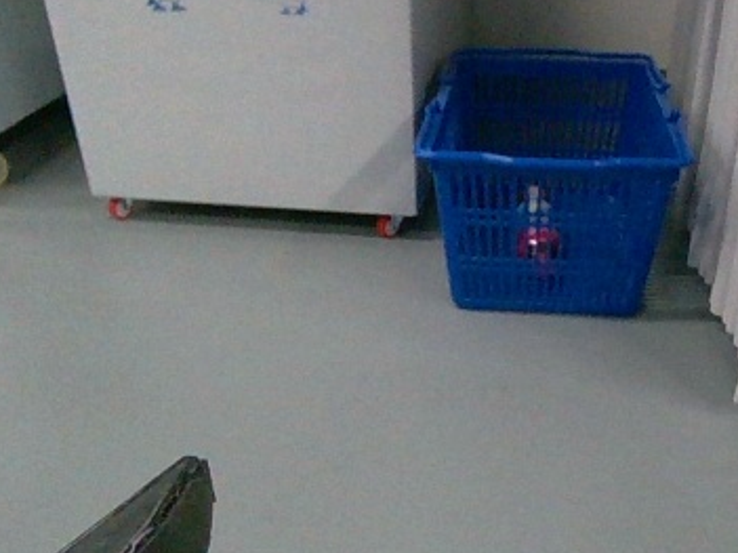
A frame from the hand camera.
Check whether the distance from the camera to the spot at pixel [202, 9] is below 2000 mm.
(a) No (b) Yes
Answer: b
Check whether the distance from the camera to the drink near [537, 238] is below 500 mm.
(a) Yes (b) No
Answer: b
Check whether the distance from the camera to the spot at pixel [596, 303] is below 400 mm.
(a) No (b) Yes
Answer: a
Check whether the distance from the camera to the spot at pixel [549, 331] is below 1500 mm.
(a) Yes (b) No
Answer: a
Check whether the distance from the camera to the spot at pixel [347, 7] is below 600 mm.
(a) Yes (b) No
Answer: b
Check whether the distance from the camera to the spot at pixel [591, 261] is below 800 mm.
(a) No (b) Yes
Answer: a
